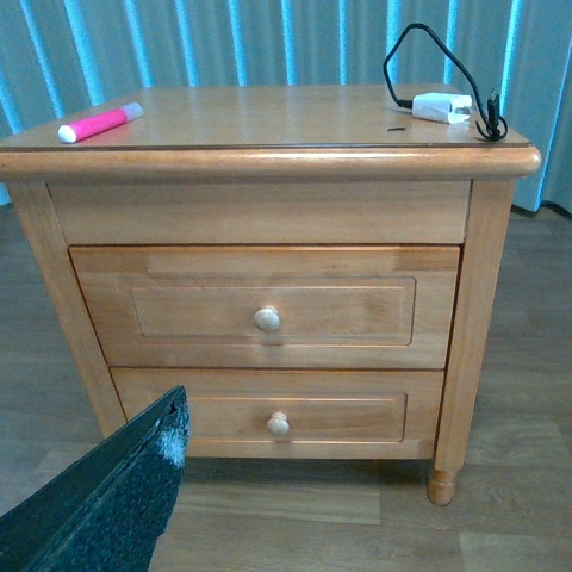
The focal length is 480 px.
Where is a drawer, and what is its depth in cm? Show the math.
Location: (169, 306)
Endpoints: (88, 308), (451, 308)
Apparent size = 451 - 88 = 363 px
True size ≈ 37.2 cm
Depth = focal length · true size / apparent size = 480 · 37.2 / 363 = 49.2 cm
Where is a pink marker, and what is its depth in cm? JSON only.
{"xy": [79, 130], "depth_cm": 41.5}
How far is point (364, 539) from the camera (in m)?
0.61
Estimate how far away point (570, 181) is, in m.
1.50
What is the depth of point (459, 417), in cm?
55.9
